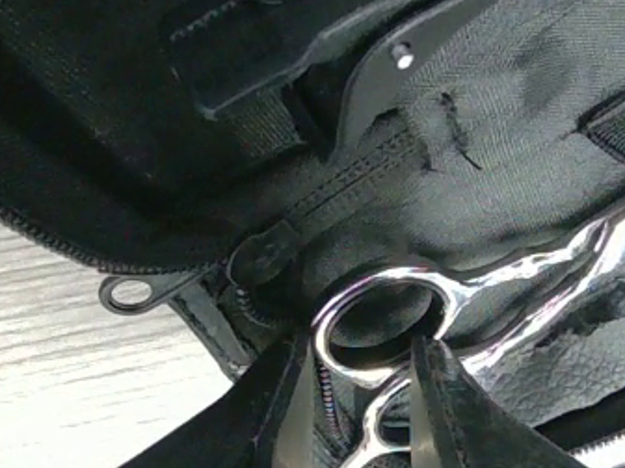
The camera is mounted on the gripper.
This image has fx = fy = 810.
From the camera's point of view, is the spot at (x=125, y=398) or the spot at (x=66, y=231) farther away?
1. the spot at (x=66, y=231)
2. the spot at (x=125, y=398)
2
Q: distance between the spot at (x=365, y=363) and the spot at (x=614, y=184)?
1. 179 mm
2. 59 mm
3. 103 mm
2
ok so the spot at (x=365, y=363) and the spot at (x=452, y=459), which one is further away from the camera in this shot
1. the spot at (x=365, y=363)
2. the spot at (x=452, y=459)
1
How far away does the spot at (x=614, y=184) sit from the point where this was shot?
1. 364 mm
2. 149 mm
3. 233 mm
2
